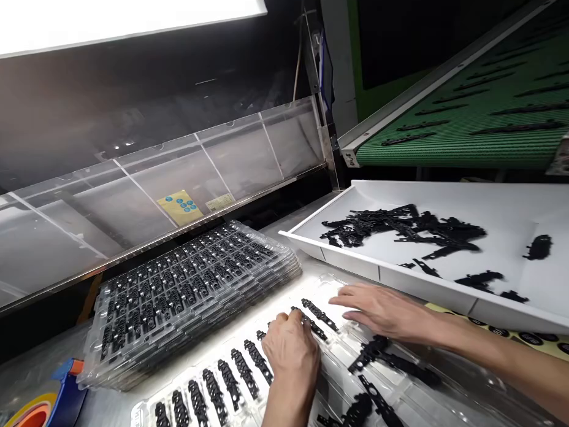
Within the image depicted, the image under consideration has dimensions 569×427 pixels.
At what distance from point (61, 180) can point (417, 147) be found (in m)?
0.780

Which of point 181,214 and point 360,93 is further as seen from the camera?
point 360,93

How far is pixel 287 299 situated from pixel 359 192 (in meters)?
0.516

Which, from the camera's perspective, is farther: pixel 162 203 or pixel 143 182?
pixel 162 203

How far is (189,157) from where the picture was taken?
49.2cm

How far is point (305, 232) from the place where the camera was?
60.4cm

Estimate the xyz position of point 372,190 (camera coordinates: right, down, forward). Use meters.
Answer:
(0.286, -0.105, 0.732)

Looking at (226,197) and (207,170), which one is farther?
(226,197)

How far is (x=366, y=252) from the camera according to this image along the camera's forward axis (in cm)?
53.7

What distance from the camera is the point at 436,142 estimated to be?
45.0 cm

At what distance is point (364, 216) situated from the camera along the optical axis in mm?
653

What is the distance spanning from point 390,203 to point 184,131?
0.708m

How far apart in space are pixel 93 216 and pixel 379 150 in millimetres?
750

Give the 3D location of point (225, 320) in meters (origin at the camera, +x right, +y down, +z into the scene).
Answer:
(-0.136, 0.324, 0.419)

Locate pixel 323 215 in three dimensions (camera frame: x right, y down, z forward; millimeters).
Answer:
(116, 10, 665)

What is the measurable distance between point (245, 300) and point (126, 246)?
1.313 ft

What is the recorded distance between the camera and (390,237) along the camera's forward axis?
571 millimetres

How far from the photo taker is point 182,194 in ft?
1.715

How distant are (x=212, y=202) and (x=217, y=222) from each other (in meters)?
0.359

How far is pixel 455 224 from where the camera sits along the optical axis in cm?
56.7

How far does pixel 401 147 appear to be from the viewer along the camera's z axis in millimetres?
491
